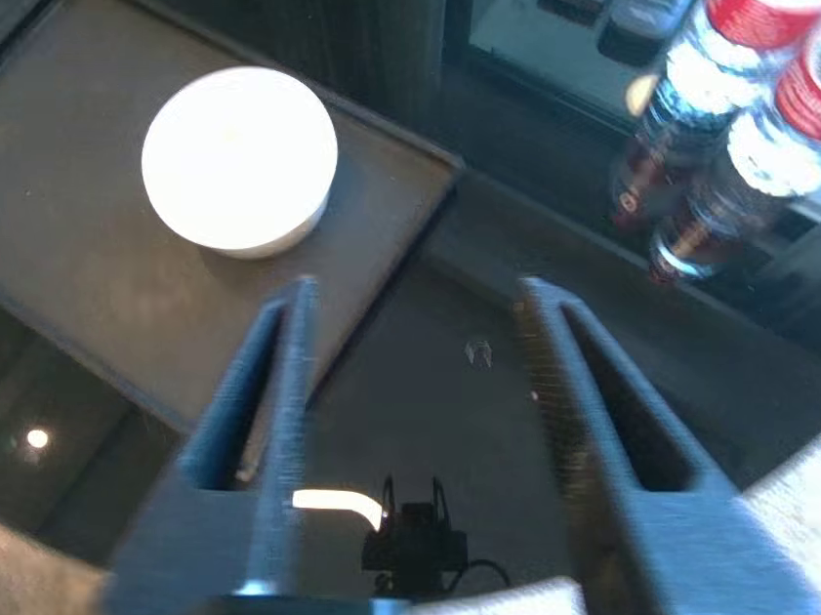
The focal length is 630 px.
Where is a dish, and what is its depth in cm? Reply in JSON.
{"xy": [240, 162], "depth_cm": 43.3}
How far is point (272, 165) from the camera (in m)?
0.425
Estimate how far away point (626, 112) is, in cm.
43.9
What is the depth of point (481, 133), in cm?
44.0
